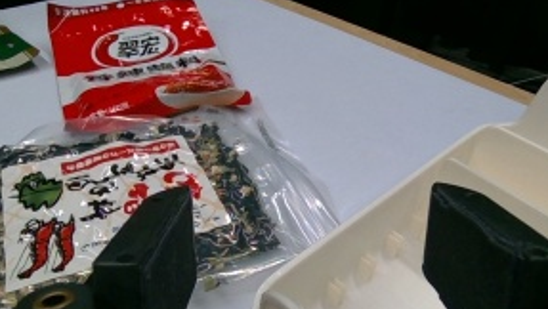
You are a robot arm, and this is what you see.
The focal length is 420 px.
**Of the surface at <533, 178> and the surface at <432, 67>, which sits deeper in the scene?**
The surface at <432, 67> is more distant.

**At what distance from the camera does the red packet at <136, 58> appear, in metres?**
The camera is 0.429 meters from the red packet at <136, 58>.

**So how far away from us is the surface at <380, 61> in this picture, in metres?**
Looks like 0.461 meters.

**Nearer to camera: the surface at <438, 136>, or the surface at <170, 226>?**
The surface at <170, 226>, by the look of it.

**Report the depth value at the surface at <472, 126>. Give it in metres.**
The surface at <472, 126> sits about 0.367 meters away.

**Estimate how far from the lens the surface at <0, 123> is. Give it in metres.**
Roughly 0.337 meters from the viewpoint.

